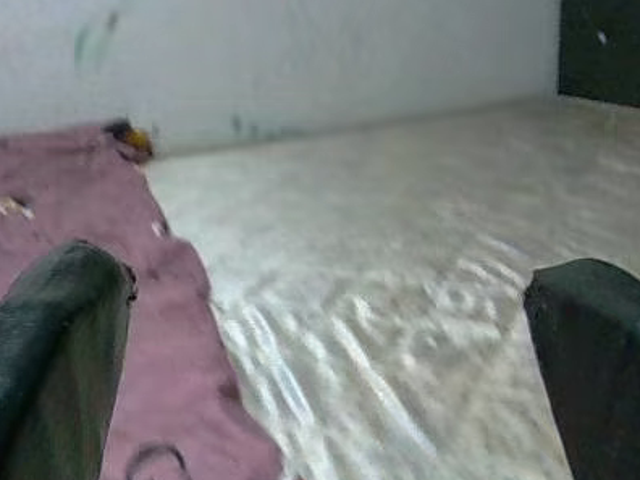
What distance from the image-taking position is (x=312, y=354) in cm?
63.5

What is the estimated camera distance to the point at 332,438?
20.29 inches

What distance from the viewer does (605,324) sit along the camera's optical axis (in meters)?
0.083

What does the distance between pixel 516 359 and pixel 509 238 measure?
302 mm

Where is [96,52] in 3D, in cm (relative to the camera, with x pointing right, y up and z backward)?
(-47.0, 39.3, -137.0)

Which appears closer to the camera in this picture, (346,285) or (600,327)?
(600,327)

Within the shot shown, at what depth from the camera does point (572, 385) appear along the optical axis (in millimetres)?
94

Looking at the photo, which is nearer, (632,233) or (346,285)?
(346,285)

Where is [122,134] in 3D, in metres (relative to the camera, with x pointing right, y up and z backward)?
(-0.415, 0.219, -1.368)

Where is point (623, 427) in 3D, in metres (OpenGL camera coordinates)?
(0.036, -0.022, -0.081)

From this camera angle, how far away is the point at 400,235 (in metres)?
0.915

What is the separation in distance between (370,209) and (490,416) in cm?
54.0

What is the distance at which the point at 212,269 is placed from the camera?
2.795 ft

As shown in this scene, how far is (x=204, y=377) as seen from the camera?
1.772ft

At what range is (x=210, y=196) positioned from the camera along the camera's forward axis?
1.158 meters

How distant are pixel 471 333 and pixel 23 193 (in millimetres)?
848

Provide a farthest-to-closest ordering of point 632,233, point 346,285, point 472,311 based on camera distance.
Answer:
point 632,233 > point 346,285 > point 472,311

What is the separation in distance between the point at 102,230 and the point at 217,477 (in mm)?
601

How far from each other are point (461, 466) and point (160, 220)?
667mm

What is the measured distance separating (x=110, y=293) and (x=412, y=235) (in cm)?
84.0

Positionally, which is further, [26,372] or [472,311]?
[472,311]

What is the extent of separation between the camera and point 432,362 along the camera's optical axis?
608 millimetres

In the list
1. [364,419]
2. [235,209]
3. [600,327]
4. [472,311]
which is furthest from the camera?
[235,209]
